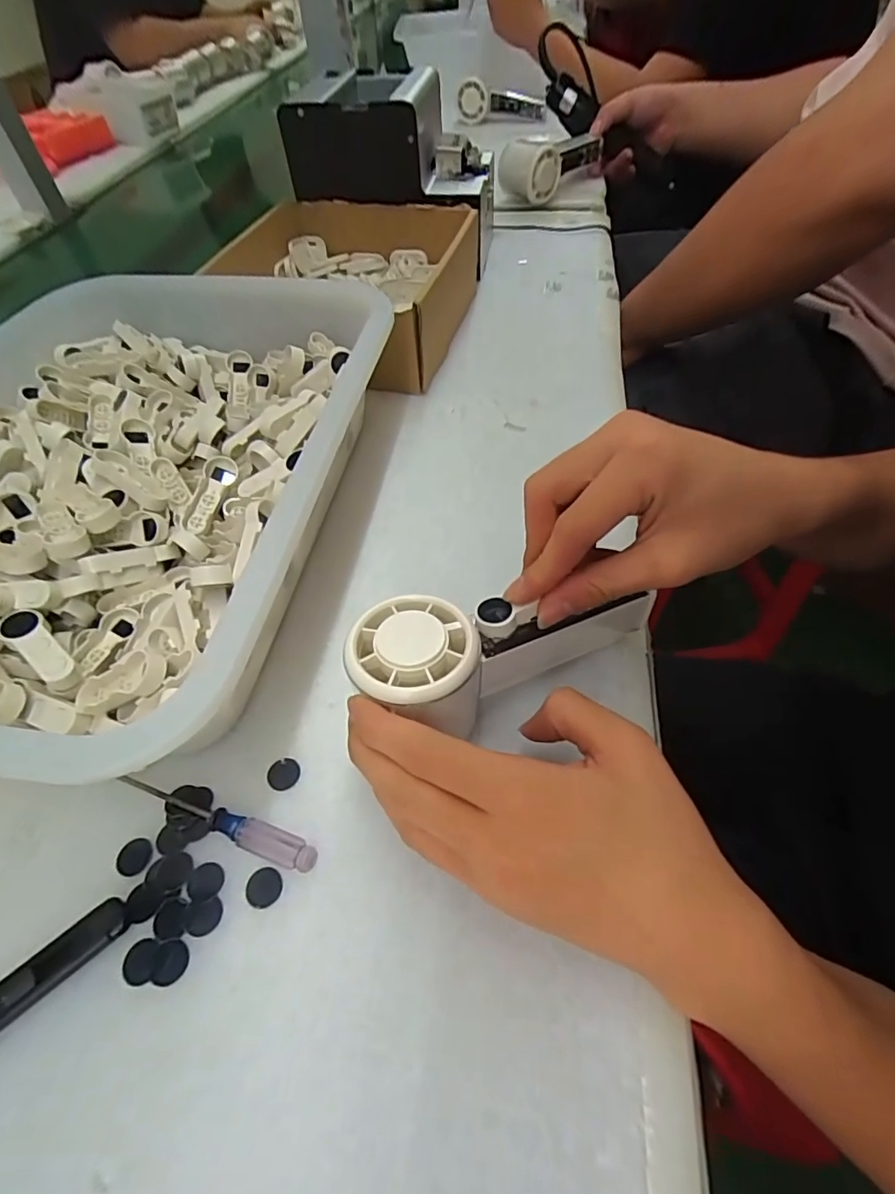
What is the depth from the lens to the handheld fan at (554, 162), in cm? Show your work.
Edges: (497, 168), (600, 159)
Actual size across the view ≈ 13.3 cm
Size in pixels = sqrt((600 - 497)^2 + (168 - 159)^2) = 103 px
Focal length ≈ 520 px
Depth = focal length * actual size / size in pixels = 520 * 13.3 / 103 = 67.1 cm
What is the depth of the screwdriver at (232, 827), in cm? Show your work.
Edges: (123, 776), (311, 870)
Actual size across the view ≈ 9.5 cm
Size in pixels = sqrt((311 - 123)^2 + (870 - 776)^2) = 210 px
Depth = focal length * actual size / size in pixels = 520 * 9.5 / 210 = 23.5 cm
